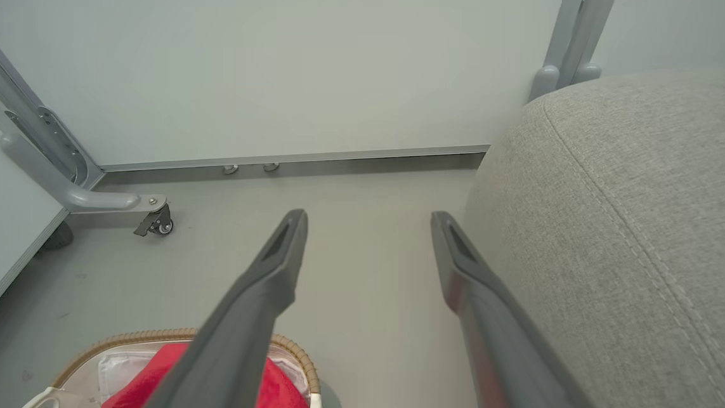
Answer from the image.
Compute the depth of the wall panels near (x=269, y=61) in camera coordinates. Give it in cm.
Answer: Close to 51.6 cm.
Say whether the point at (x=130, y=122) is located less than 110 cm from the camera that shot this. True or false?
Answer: true
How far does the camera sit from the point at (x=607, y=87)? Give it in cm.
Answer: Roughly 25.8 cm.
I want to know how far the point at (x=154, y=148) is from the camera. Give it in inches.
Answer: Roughly 25.9 in.
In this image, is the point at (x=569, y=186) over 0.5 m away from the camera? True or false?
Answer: false
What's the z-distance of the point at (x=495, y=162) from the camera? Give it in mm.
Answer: Roughly 306 mm.
